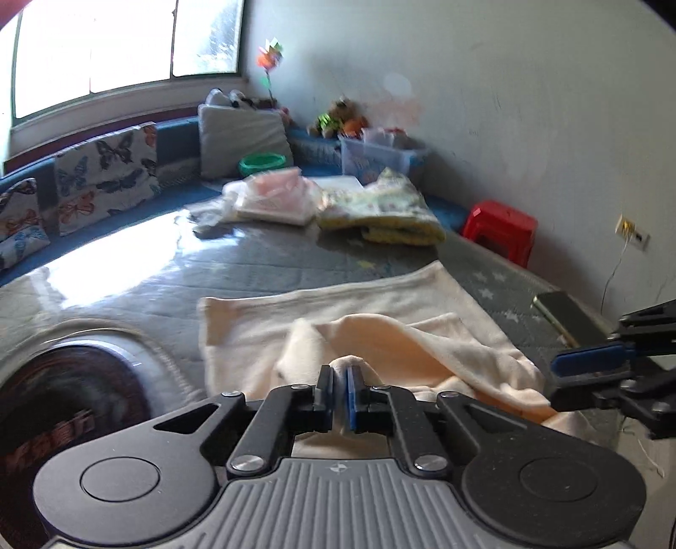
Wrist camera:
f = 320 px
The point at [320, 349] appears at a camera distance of 19.7 centimeters.
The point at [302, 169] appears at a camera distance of 176.5 centimeters.
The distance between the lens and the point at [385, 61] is 145.1 centimeters.
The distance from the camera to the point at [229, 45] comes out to 203.4 centimeters.
